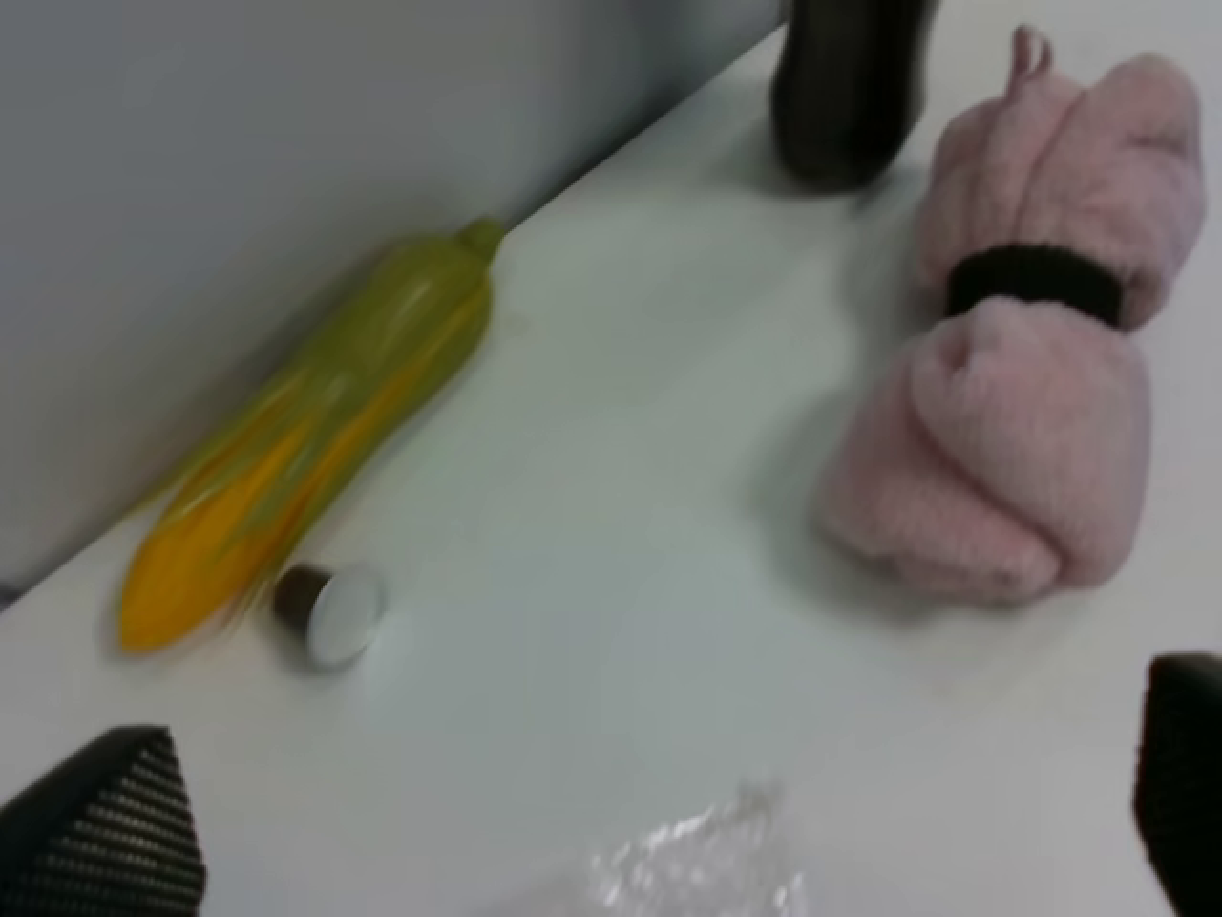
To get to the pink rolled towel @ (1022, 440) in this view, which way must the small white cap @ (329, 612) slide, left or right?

right

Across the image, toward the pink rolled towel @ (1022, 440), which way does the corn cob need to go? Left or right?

right

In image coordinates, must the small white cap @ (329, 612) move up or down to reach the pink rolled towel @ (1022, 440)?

up

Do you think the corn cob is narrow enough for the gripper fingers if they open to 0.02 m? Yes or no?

no

